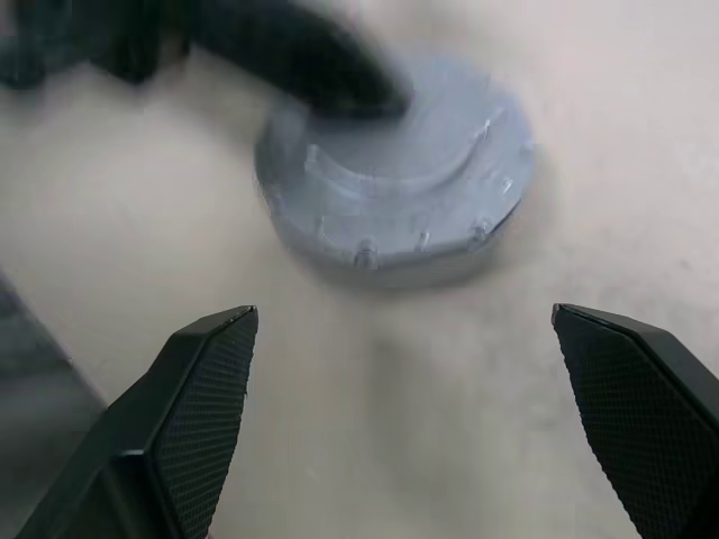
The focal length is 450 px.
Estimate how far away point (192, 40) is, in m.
0.129
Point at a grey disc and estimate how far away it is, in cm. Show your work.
Location: (388, 202)
Opposite edges: (275, 225), (529, 135)
Apparent size = sqrt((529 - 275)^2 + (225 - 135)^2) = 269 px
True size: about 9.0 cm
Depth = focal length * true size / apparent size = 450 * 9.0 / 269 = 15.1 cm
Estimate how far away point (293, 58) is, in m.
0.130
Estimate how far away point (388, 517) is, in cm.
12.4
